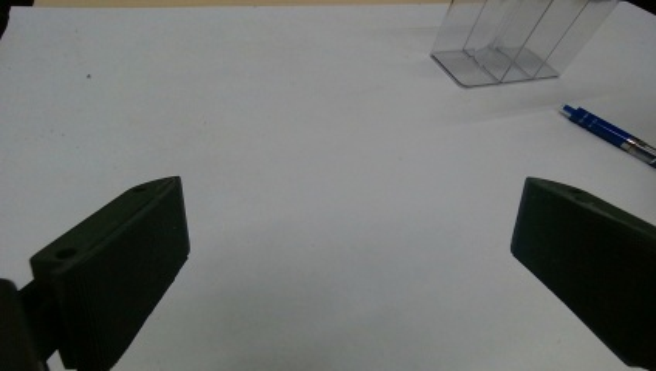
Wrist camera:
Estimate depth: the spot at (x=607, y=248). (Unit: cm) 7.0
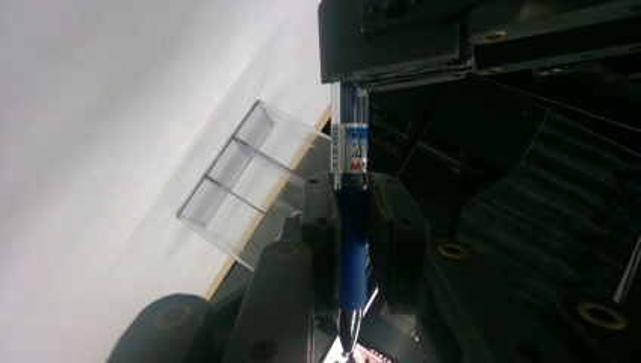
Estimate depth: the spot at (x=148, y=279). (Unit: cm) 28.8
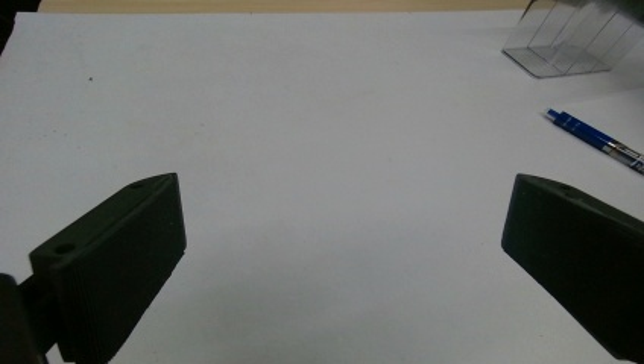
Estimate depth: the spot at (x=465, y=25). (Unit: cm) 41.5
